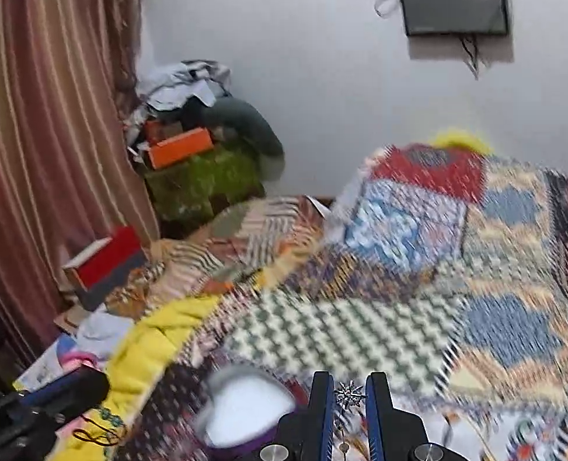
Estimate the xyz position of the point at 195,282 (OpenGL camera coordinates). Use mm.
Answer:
(-223, -122, -879)

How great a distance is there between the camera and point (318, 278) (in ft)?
1.867

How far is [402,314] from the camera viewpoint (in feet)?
1.214

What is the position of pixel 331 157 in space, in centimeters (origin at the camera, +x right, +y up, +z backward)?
(22.0, 35.6, -170.9)

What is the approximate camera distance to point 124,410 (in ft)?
1.463

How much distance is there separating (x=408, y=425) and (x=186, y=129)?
163.9 cm

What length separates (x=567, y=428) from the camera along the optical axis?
18.8cm

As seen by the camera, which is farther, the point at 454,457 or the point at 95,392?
the point at 95,392

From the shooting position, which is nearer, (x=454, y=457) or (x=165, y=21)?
(x=454, y=457)

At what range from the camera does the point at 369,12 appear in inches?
50.35

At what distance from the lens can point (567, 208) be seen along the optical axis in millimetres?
543

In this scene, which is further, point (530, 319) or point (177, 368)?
point (177, 368)

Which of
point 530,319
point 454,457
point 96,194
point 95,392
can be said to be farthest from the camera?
point 96,194

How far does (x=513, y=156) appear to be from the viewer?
1235 mm

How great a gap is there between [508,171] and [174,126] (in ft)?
4.438

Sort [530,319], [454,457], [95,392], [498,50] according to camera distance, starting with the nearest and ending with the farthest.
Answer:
1. [454,457]
2. [95,392]
3. [530,319]
4. [498,50]

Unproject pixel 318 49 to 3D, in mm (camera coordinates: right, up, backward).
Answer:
(121, 822, -1476)

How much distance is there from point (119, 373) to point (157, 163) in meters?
1.182

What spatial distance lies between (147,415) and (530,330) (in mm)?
453

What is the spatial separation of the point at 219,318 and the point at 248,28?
159.1 cm

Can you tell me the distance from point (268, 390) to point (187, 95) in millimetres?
1516

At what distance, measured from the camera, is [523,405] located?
22.0cm

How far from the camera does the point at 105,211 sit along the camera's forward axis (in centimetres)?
170.1
